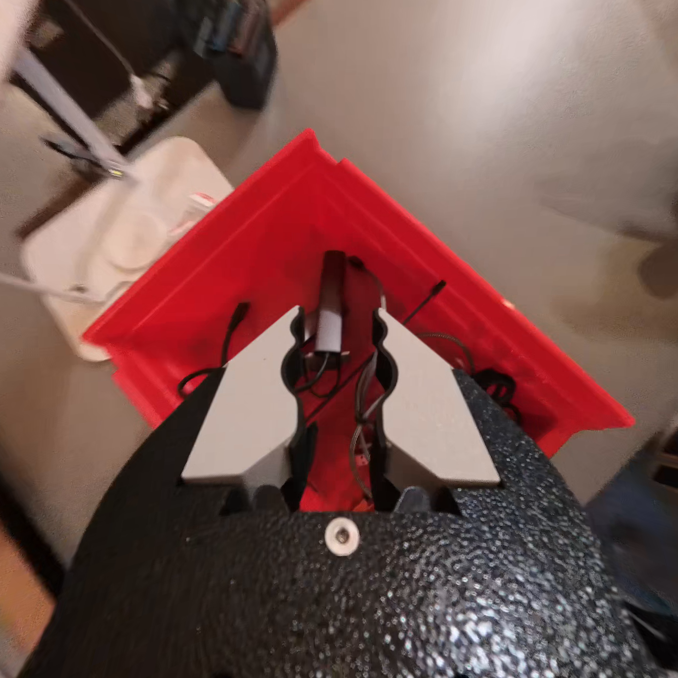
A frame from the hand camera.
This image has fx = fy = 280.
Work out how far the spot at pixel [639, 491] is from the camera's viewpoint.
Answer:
267 mm
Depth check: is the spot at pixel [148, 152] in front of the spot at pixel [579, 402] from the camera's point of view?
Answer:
No
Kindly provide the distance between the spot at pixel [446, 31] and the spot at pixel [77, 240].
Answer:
466 mm
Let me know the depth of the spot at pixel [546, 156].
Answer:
294 mm
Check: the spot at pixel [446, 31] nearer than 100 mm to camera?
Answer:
No
